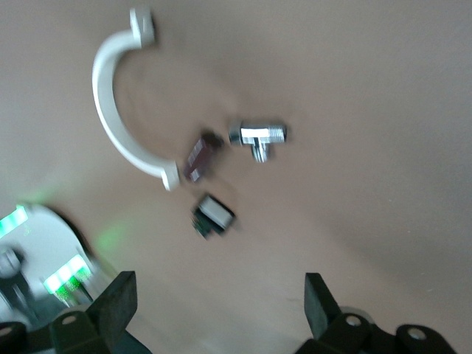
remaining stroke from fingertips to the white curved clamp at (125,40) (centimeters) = 14.5
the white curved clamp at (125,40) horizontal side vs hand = left
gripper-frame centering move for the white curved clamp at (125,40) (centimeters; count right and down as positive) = [-10.6, -19.4]
